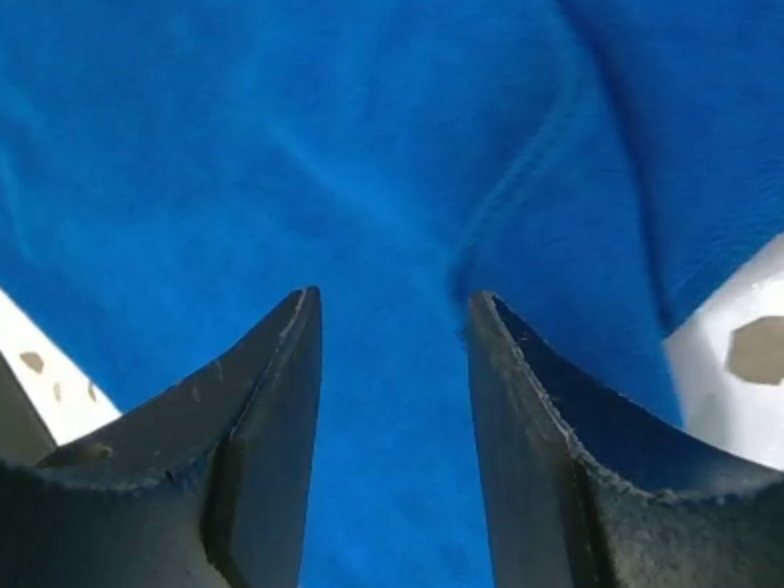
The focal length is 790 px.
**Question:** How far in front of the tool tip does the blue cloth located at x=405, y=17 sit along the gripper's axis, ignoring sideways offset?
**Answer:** ~76mm.

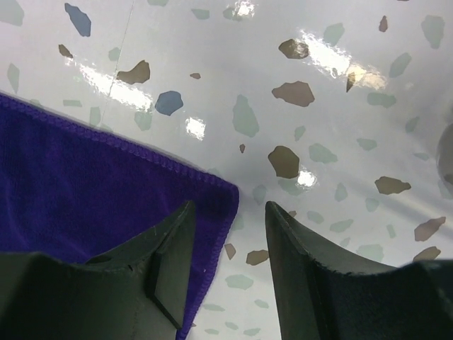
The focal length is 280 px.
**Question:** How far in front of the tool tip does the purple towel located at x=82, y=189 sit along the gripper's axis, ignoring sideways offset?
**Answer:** ~21mm.

